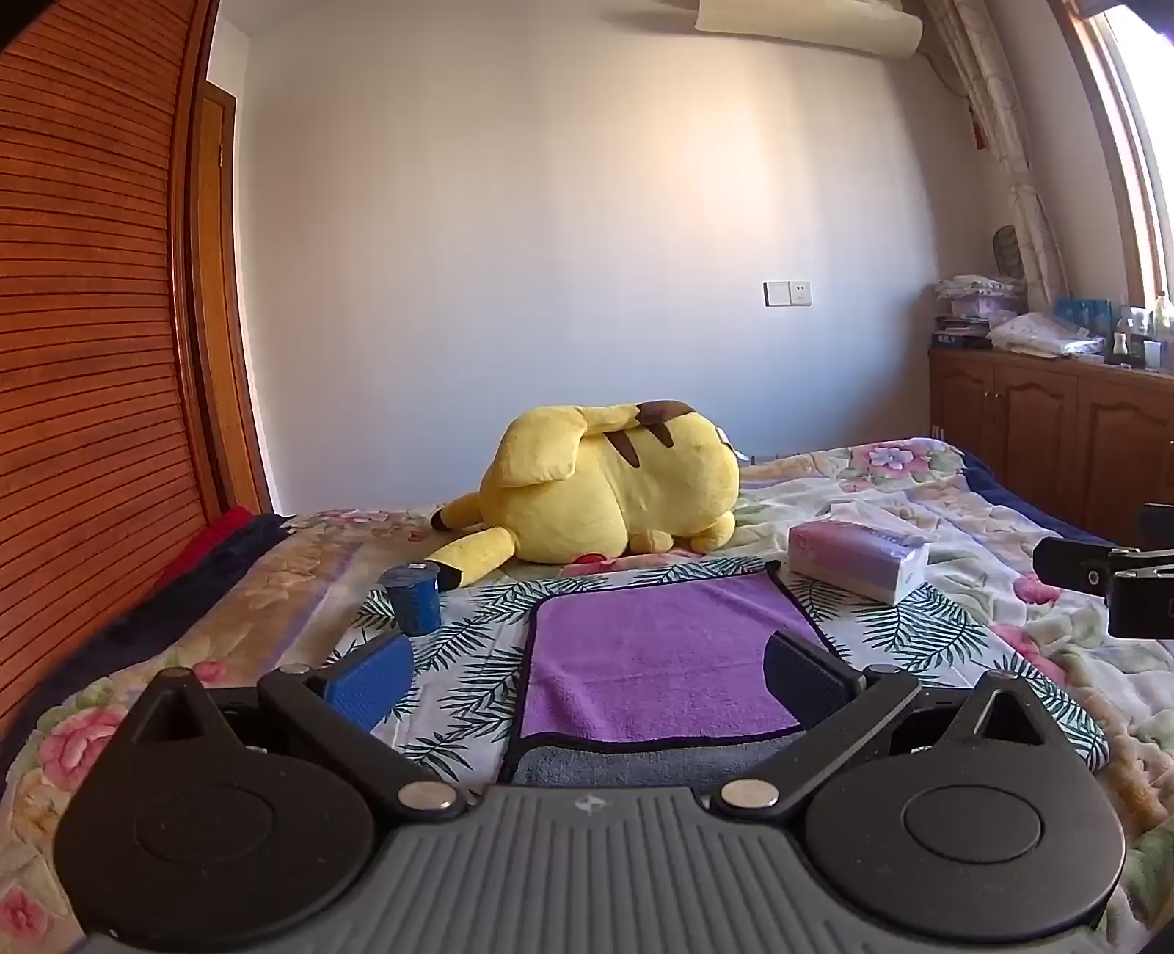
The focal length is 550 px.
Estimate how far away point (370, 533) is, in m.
0.935
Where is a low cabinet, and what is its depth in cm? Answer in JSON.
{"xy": [1057, 434], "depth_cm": 112.2}
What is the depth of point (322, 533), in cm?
90.8
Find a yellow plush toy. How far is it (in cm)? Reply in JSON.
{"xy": [617, 485], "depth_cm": 78.7}
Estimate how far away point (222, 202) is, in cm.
141.3
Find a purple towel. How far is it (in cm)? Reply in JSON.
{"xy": [661, 654], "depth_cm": 49.6}
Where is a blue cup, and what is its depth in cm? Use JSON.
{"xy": [413, 599], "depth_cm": 56.4}
